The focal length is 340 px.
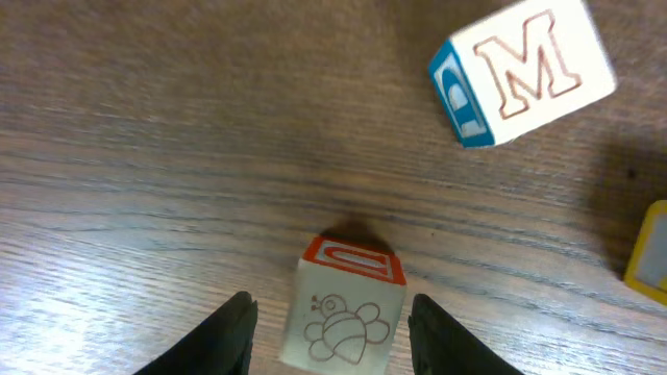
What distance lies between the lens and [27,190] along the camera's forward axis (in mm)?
131

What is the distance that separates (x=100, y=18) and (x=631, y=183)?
0.19 m

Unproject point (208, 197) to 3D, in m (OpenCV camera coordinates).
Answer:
(-0.045, 0.004, 0.125)

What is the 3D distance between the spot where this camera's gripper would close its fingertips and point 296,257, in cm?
3.2

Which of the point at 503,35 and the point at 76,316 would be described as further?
the point at 76,316

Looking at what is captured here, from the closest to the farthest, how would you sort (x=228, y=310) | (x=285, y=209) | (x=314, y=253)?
(x=228, y=310) → (x=314, y=253) → (x=285, y=209)

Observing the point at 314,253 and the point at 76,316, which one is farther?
the point at 76,316

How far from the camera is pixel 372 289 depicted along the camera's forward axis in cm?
9.1

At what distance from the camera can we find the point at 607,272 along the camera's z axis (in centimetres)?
11.3

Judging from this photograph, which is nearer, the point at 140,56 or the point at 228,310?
the point at 228,310

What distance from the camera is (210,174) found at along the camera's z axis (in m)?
0.12

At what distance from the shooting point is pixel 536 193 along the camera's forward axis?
0.11 metres

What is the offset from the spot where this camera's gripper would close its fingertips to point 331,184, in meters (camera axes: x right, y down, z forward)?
(0.001, -0.035, 0.025)

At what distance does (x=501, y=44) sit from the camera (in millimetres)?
83

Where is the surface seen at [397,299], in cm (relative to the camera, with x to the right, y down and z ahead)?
(1.8, 3.1, 9.1)

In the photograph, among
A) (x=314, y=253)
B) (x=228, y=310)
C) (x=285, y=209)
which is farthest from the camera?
(x=285, y=209)

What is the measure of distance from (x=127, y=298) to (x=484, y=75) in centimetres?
14.5

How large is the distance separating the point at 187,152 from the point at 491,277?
118 millimetres

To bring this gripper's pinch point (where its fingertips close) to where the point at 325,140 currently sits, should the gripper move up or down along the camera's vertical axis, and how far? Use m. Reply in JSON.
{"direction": "up", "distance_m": 0.051}

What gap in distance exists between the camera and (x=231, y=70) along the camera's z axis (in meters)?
0.12

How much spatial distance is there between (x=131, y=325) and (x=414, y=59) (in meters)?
0.14

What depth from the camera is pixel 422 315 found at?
0.271 ft

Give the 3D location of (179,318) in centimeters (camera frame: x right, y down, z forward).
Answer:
(-5.8, 5.1, 12.9)

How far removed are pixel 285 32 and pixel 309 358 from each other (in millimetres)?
105

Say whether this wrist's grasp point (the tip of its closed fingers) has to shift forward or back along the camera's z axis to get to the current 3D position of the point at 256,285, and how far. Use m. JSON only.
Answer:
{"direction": "forward", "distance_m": 0.031}

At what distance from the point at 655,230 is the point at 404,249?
0.08m

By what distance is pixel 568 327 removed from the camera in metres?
0.12
